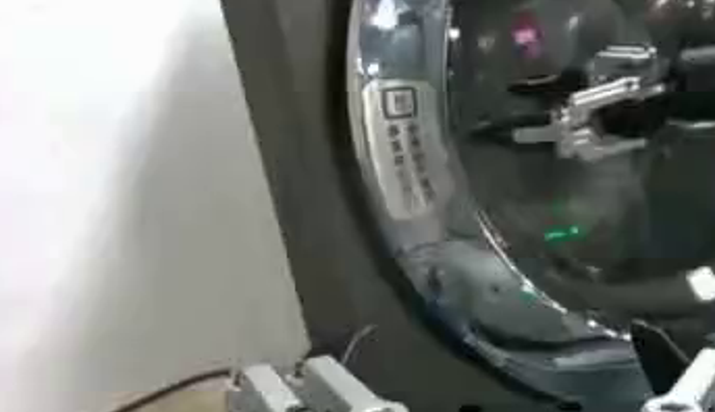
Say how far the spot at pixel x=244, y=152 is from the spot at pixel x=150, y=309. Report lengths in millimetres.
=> Approx. 335 mm
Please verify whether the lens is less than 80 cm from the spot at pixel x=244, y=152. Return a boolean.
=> False
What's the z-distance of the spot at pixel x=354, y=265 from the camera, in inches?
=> Approx. 21.2 in
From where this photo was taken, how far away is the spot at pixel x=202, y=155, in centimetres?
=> Approx. 136.7 cm
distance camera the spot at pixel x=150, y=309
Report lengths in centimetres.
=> Approx. 136.6 cm
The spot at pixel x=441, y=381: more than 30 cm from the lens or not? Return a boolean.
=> True
